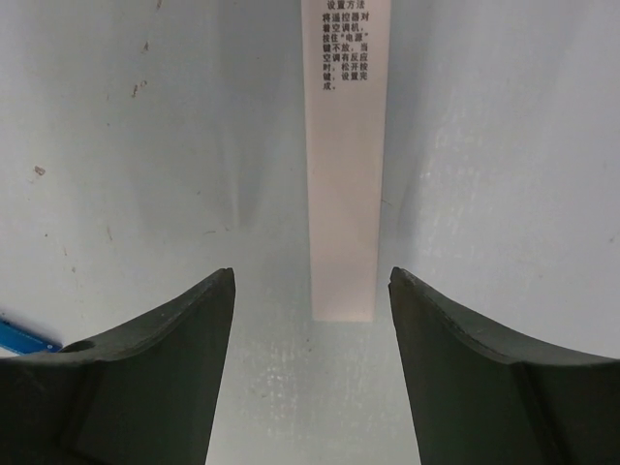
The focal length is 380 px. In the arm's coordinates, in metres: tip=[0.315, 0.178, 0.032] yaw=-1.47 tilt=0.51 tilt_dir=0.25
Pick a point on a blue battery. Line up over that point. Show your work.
Blue battery: pixel (20, 341)
Where the gripper would land: (314, 258)
Error right in the picture ~ -0.150 m
Error up in the picture ~ -0.049 m
Picture right, in the arm's axes = (cos(yaw), sin(yaw)) = (cos(-1.47), sin(-1.47)) = (0.101, -0.995)
Picture up, in the arm's axes = (-sin(yaw), cos(yaw)) = (0.995, 0.101)
Move = error right * picture right + error up * picture up = -0.150 * (0.101, -0.995) + (-0.049) * (0.995, 0.101) = (-0.064, 0.144) m
New position = tip + move = (0.315, 0.178) + (-0.064, 0.144) = (0.251, 0.322) m
Distance to move = sqrt((-0.064)**2 + 0.144**2) = 0.158 m
Lined up already (within 0.02 m)? 0.158 >= 0.02, so no
